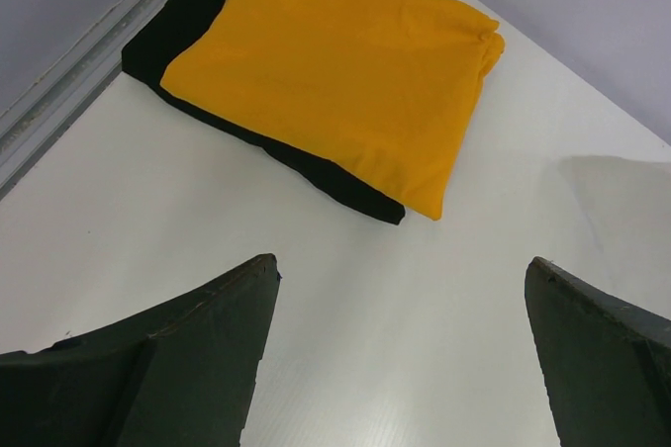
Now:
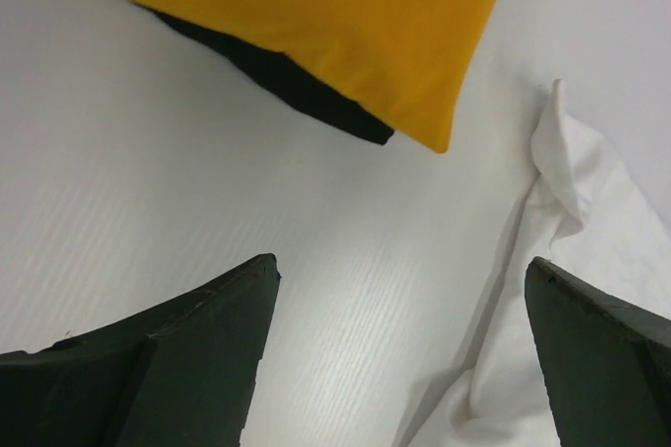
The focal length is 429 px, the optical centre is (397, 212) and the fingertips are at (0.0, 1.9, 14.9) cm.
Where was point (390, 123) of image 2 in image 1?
[402, 201]
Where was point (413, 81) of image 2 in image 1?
[416, 174]
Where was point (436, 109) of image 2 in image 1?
[433, 188]
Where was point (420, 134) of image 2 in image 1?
[421, 208]
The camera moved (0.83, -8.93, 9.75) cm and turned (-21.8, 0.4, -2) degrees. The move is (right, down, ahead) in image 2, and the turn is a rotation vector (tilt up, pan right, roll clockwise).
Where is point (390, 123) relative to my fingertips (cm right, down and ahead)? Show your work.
Match in image 1: (402, 201)
Lens distortion: small
Without the rotation = (402, 201) rotated by (21.8, -0.4, 2) degrees = (403, 28)
Shift in y = 28 − 123 = -95 px
Pixels from centre = 28 − 212 = -184 px
Depth = (focal length × move down − pixels from centre × move ahead) / shift = (429 × (-8.93) − (-184) × 9.75) / (-95) = (-3830.97 − (-1794)) / (-95) = -2036.97 / (-95) = 21.4 cm
Right of the camera = (x − centre x) × depth / focal length = (390 − 397) × 21.4 / 429 = -0.3 cm
Down from the camera = (y − centre y) × depth / focal length = (123 − 212) × 21.4 / 429 = -4.4 cm
From the fingertips = (right, down, depth) − fingertips = (-0.3, -4.4, 21.4) − (0.0, 1.9, 14.9) = (-0.3, -6.3, 6.5) cm
Would closing now pinch that exact spot? no
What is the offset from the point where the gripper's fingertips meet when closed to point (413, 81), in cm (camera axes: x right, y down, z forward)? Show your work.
Match in image 1: (416, 174)
Lens distortion: small
Without the rotation = (416, 174) rotated by (21.8, -0.4, 2) degrees = (420, -4)
Shift in y = -4 − 81 = -85 px
Pixels from centre = -4 − 212 = -216 px
Depth = (focal length × move down − pixels from centre × move ahead) / shift = (429 × (-8.93) − (-216) × 9.75) / (-85) = (-3830.97 − (-2106)) / (-85) = -1724.97 / (-85) = 20.3 cm
Right of the camera = (x − centre x) × depth / focal length = (413 − 397) × 20.3 / 429 = 0.8 cm
Down from the camera = (y − centre y) × depth / focal length = (81 − 212) × 20.3 / 429 = -6.2 cm
From the fingertips = (right, down, depth) − fingertips = (0.8, -6.2, 20.3) − (0.0, 1.9, 14.9) = (0.8, -8.1, 5.4) cm
Would closing now pinch that exact spot? no
